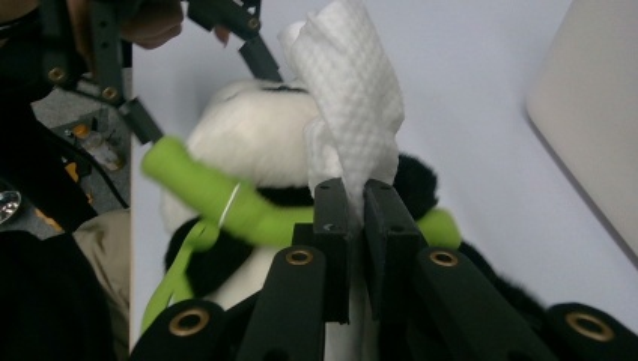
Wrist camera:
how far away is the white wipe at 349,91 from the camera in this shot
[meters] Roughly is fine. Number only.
0.10
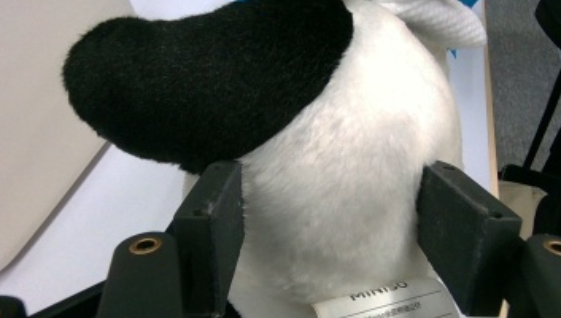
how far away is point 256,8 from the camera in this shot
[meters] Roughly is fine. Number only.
0.10
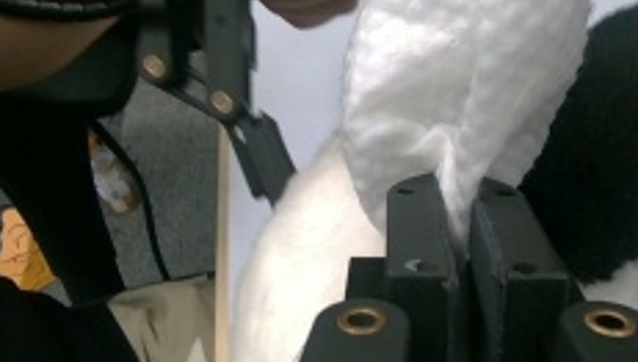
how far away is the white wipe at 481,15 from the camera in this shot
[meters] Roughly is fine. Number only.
0.08
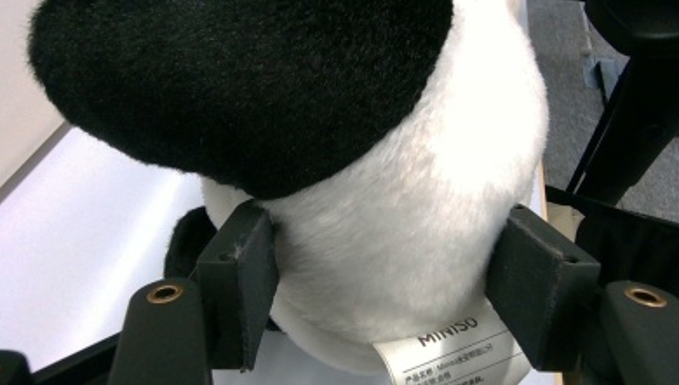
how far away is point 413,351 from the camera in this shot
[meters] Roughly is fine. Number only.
0.09
